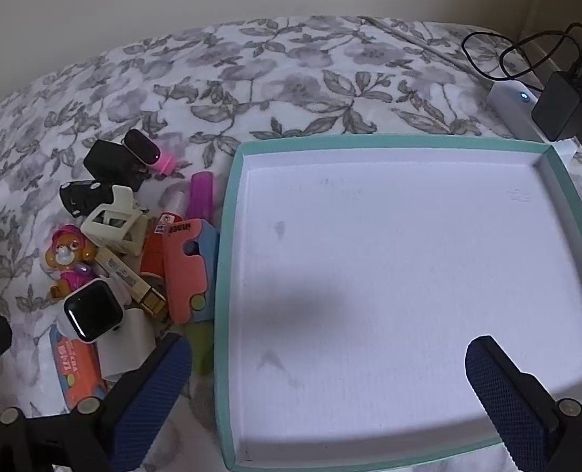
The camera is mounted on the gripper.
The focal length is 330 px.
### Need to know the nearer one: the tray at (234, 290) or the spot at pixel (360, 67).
The tray at (234, 290).

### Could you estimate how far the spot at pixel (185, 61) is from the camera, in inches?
Roughly 15.3 in.

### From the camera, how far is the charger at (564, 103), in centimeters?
Roughly 20.2 cm.

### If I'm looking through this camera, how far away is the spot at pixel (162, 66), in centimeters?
Roughly 39.1 cm.

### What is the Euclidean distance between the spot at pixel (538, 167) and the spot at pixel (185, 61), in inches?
Roughly 17.5 in.

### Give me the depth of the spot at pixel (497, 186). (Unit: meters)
Roughly 0.248 m.

